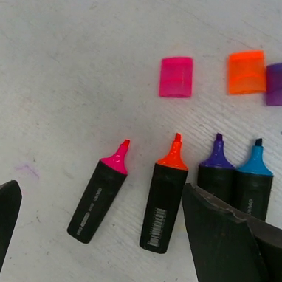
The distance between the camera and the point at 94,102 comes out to 26 cm.
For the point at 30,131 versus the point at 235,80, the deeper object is the point at 30,131.
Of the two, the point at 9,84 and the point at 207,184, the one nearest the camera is the point at 207,184.
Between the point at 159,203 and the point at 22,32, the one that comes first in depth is the point at 159,203.
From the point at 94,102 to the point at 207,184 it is 12 cm.
